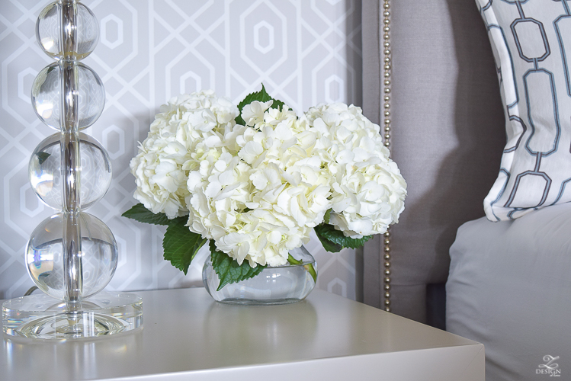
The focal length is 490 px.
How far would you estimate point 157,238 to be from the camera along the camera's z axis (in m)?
1.03

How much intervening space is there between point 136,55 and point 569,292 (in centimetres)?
88

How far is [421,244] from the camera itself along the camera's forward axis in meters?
1.06

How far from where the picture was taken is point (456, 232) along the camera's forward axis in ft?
3.52

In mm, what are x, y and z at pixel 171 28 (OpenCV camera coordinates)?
(-240, -339, 1033)

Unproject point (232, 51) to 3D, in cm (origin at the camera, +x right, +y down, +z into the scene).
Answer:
(-11, -30, 108)

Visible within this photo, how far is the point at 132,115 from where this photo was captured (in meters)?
1.01

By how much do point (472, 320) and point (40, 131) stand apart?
901mm

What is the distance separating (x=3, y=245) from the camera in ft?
3.09

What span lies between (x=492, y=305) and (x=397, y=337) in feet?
1.12

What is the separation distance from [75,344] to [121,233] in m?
0.45

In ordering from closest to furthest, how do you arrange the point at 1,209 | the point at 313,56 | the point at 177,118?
1. the point at 177,118
2. the point at 1,209
3. the point at 313,56

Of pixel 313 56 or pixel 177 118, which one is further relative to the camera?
pixel 313 56

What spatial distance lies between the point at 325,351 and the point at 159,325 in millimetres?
252

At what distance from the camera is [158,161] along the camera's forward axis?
0.76 meters

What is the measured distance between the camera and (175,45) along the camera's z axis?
1.04 metres

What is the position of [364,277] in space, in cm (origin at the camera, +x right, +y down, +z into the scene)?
(18, 20, 115)

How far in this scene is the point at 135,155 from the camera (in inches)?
39.9

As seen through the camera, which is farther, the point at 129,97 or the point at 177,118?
the point at 129,97

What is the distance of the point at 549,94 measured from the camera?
0.88 meters

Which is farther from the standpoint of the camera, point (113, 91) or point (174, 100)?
point (113, 91)

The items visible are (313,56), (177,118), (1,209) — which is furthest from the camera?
(313,56)

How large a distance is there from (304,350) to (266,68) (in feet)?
2.34
